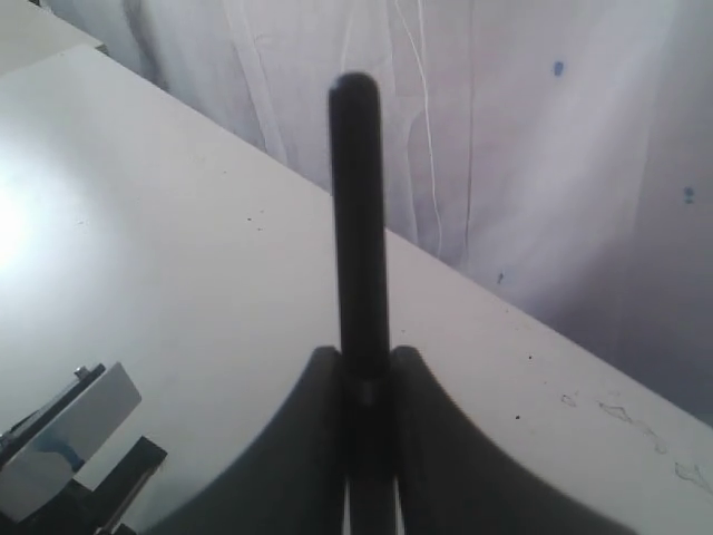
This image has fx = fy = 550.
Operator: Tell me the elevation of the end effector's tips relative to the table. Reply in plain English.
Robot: The tips are 224 millimetres up.
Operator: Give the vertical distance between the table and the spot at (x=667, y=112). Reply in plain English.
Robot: It's 142 millimetres up.
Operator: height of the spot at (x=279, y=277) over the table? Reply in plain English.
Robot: It's 0 millimetres up.
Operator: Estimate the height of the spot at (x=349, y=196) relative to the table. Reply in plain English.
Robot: Its height is 272 millimetres.
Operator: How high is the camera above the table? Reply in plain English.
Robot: The camera is at 328 millimetres.
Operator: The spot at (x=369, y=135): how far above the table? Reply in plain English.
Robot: It's 280 millimetres up.
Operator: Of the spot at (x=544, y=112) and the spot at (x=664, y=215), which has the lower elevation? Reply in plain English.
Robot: It's the spot at (x=664, y=215).
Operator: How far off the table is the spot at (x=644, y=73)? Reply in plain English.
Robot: Its height is 160 millimetres.
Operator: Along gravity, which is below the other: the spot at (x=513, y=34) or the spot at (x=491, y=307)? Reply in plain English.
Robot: The spot at (x=491, y=307) is lower.
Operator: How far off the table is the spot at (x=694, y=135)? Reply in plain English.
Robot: Its height is 135 millimetres.
